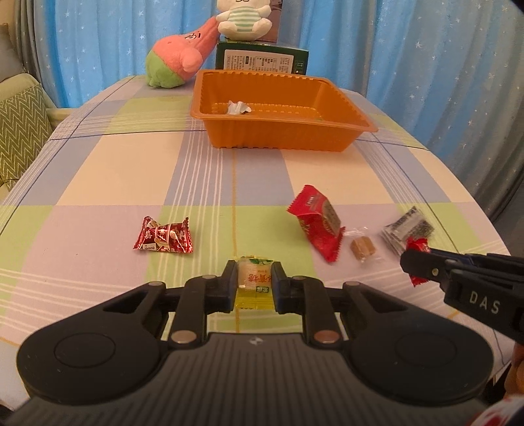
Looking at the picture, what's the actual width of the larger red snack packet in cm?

3.5 cm.

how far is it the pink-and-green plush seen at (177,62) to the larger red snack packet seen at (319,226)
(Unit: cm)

49.9 cm.

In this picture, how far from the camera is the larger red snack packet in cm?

21.5 cm.

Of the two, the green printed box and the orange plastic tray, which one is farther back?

The green printed box.

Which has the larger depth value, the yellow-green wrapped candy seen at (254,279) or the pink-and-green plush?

The pink-and-green plush.

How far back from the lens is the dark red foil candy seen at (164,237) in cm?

20.4 cm.

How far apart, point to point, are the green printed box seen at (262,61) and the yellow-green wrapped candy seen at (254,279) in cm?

48.6 cm.

